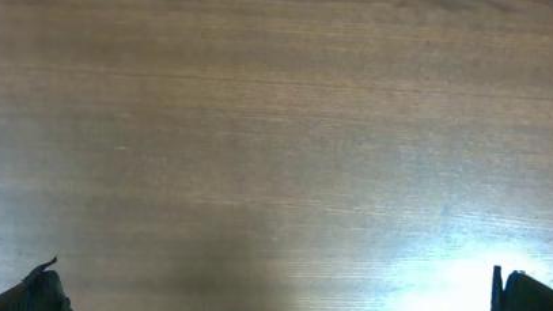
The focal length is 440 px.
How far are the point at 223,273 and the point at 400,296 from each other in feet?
0.52

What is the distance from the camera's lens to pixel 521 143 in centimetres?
38.4

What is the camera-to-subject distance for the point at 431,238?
0.39 m

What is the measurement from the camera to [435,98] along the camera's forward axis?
1.251ft

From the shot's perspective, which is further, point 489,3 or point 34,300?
point 489,3

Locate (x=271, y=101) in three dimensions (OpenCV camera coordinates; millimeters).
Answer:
(-4, -48, 383)

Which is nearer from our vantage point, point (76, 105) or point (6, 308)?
point (6, 308)

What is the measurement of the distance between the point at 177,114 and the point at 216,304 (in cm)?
17.2

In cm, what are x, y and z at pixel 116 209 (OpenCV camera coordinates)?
(-14.1, 4.7, 39.2)

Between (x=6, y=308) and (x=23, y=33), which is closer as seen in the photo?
(x=6, y=308)

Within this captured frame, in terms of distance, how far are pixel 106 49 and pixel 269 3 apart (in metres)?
0.15

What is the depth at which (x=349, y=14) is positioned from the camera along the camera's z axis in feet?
1.23

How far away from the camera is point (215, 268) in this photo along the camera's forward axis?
397 millimetres

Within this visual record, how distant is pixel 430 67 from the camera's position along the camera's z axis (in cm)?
37.9

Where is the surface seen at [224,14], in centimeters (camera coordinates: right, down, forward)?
(-4.4, -12.2, 37.7)

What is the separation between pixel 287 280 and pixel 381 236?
92mm

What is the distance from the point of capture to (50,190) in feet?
1.28

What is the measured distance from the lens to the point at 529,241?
1.286 feet

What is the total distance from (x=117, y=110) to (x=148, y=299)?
0.556 ft

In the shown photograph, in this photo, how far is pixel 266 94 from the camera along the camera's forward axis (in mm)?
382

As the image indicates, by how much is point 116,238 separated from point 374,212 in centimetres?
22.9
